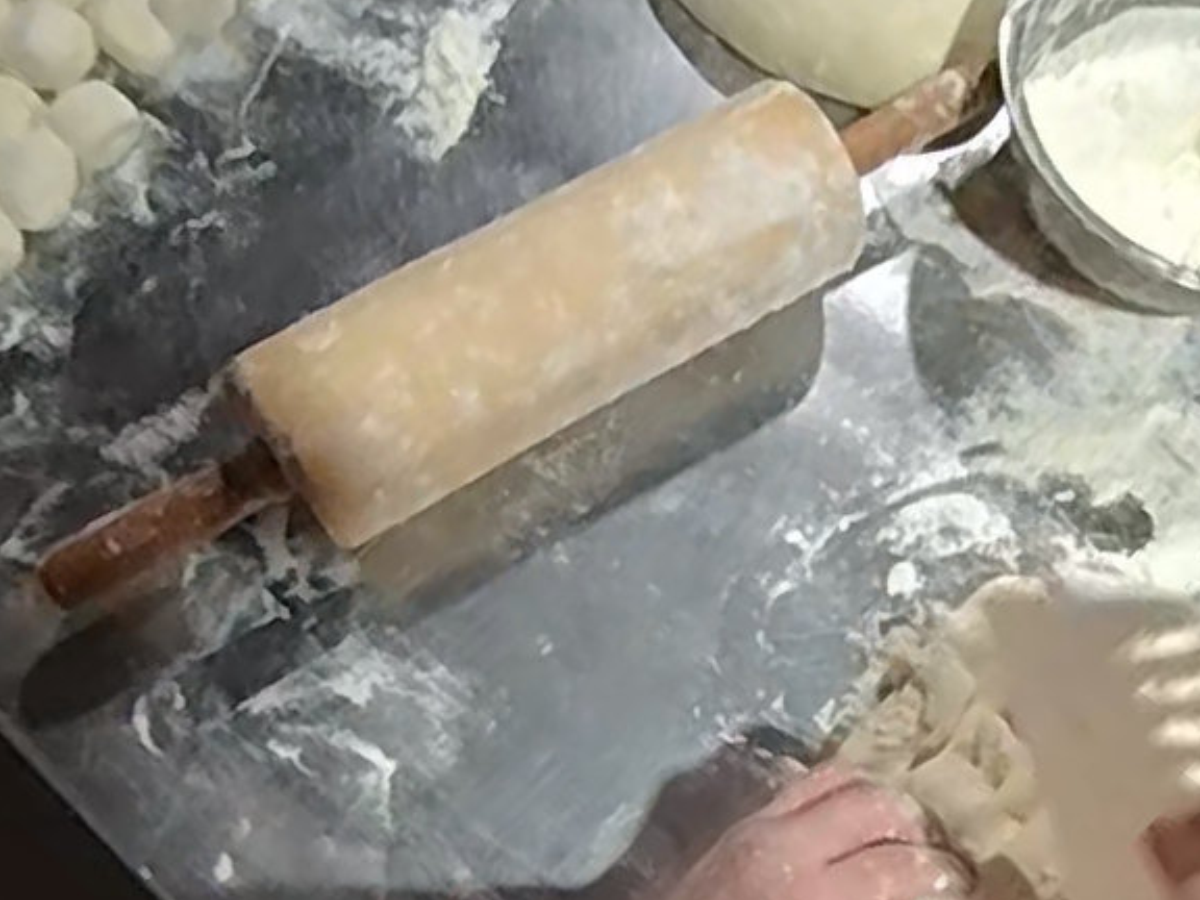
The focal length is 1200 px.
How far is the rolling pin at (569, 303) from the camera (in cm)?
47.4
